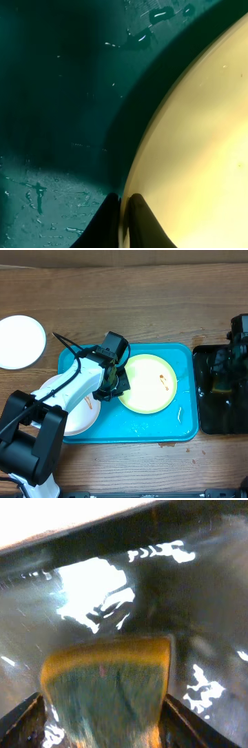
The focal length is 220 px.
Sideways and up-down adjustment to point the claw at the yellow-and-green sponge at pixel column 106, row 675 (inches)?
right: 0.1 inches and up: 0.8 inches
